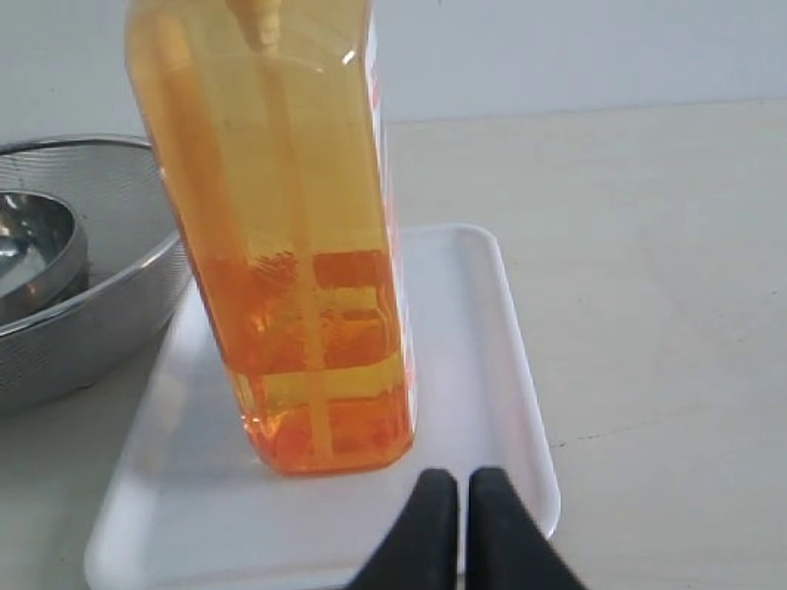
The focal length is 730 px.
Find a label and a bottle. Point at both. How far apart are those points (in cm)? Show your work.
Label: pixel (379, 121), depth: about 26.9 cm
Bottle: pixel (258, 89), depth: about 23.1 cm
Gap across the image: about 3.3 cm
Depth gap = 26.9 - 23.1 = 3.8 cm
Distance = sqrt(gap across the image^2 + depth gap^2) = sqrt(3.3^2 + 3.8^2) = 5.0 cm
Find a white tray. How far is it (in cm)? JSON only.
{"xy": [198, 525], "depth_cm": 31.8}
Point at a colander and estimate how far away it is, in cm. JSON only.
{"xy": [61, 348], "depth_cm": 34.4}
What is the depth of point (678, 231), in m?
0.49
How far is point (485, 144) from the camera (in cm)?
62.5
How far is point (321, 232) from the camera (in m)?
0.26
